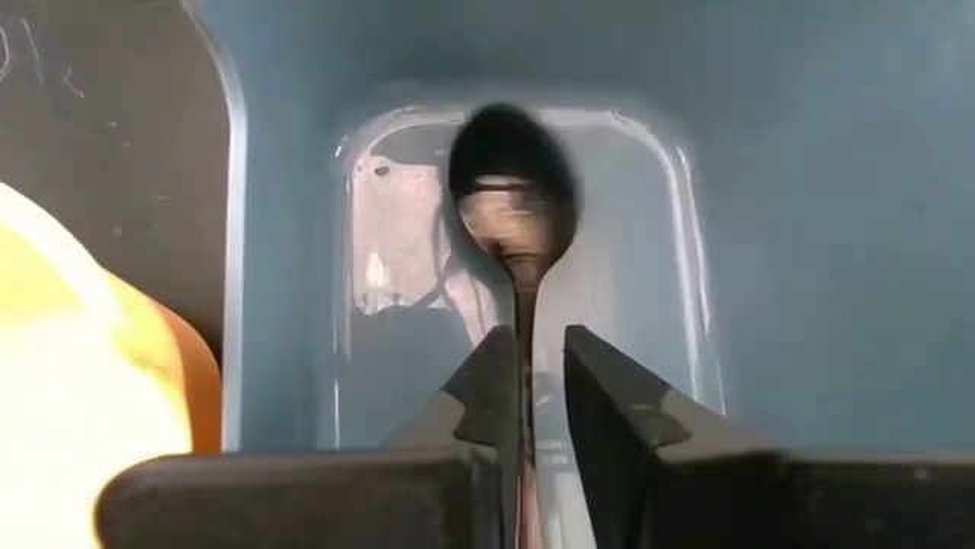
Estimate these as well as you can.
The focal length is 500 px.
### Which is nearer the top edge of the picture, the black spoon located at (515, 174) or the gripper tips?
The black spoon located at (515, 174).

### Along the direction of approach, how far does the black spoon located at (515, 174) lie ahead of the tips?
Roughly 3.5 centimetres.

